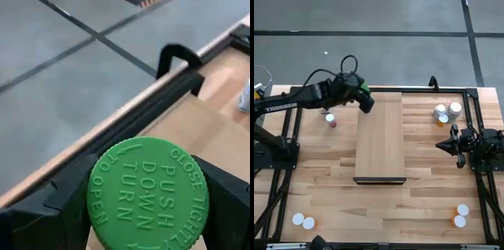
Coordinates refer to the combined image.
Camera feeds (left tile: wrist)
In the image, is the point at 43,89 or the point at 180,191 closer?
the point at 180,191

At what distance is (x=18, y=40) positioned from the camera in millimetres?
1875

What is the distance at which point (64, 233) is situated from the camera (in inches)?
2.56

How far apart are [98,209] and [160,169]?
1.00 inches

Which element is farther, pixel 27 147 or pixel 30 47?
pixel 30 47

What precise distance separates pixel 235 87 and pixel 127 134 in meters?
0.27

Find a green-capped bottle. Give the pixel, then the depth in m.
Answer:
(146, 193), 0.076 m

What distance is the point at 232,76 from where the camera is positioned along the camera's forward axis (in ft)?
1.62

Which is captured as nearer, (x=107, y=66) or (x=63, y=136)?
(x=63, y=136)

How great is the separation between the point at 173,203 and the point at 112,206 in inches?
0.81

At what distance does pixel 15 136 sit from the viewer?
4.357 feet

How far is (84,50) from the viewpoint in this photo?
1786mm

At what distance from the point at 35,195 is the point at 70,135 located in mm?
1305

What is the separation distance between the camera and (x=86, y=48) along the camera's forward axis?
70.77 inches

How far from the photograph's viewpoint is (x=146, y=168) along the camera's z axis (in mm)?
79

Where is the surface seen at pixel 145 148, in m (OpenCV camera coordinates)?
(0.007, 0.009, 0.083)

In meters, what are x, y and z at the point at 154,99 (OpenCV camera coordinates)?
(0.056, -0.048, 0.432)

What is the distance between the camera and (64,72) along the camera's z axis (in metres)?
1.65
